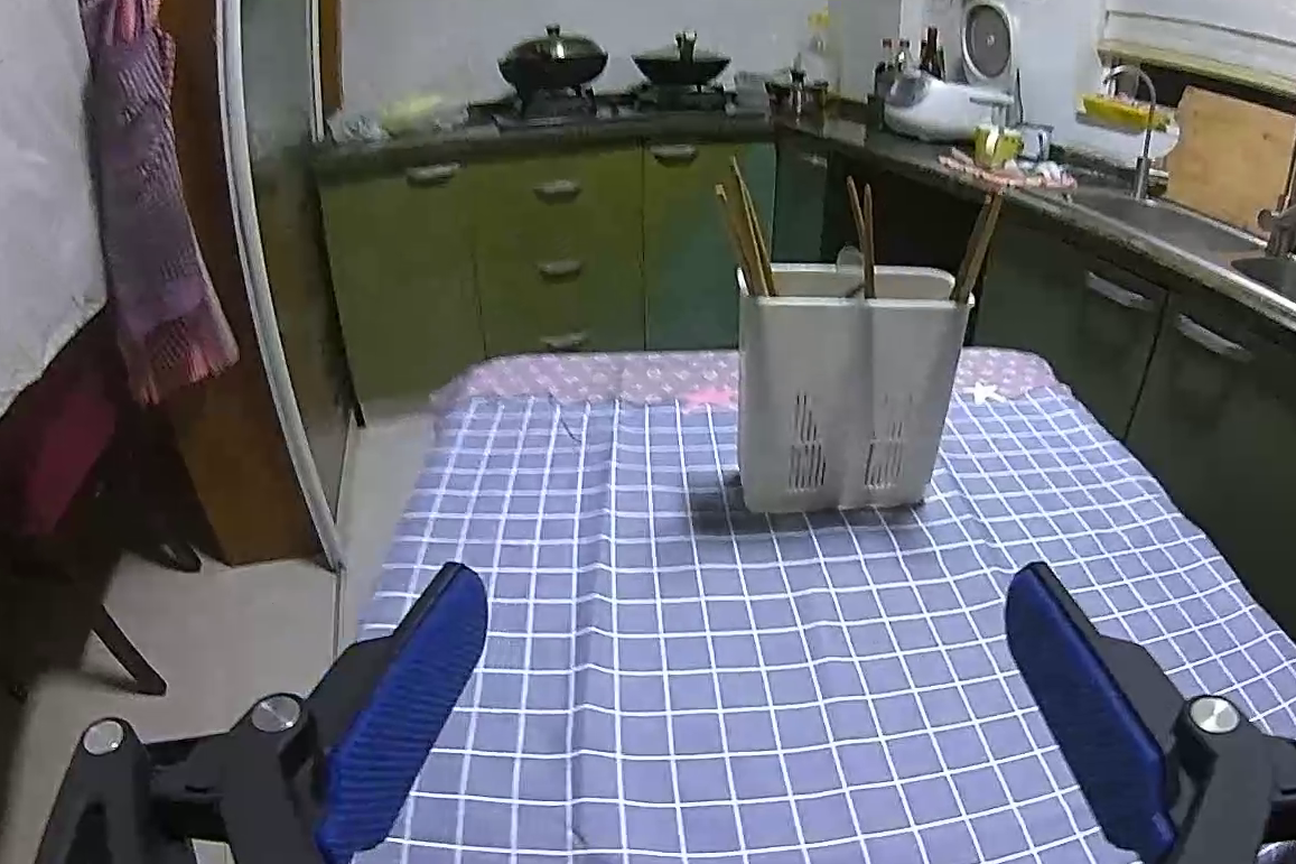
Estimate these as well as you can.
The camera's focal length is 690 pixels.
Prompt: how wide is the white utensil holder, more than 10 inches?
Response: Nope.

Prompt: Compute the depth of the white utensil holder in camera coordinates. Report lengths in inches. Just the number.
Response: 16.8

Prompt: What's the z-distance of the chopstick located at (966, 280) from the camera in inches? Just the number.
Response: 15.8

